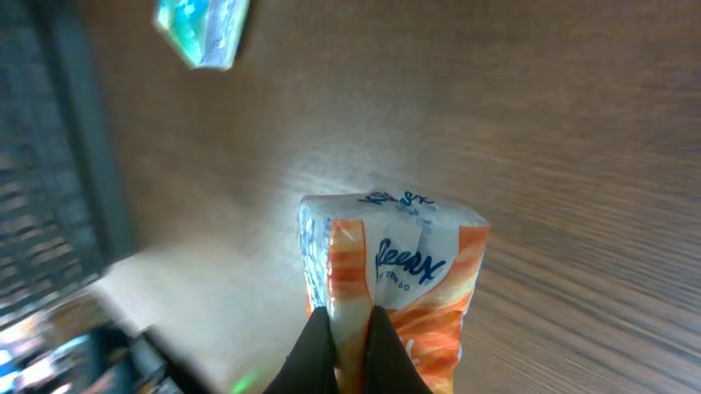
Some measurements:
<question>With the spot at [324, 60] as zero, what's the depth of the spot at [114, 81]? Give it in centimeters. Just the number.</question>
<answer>17.7</answer>
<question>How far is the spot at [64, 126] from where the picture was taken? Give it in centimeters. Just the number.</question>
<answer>37.7</answer>
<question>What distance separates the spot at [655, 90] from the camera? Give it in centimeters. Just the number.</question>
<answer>10.7</answer>
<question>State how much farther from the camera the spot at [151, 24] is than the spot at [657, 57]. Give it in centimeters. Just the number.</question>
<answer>17.7</answer>
